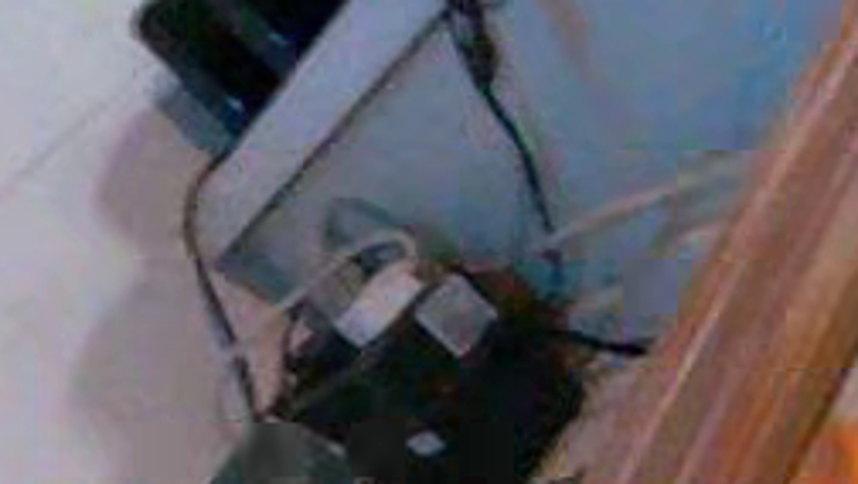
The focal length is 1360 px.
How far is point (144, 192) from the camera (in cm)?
90.4
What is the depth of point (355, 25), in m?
0.660
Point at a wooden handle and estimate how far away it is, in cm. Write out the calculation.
Pixel: (726, 407)
Edge pixels: (698, 274), (852, 355)
Size in pixels = √((852 − 698)² + (355 − 274)²) = 174 px
True size ≈ 1.0 cm
Distance = focal length × true size ÷ size in pixels = 1360 × 1.0 ÷ 174 = 7.8 cm
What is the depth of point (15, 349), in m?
0.845
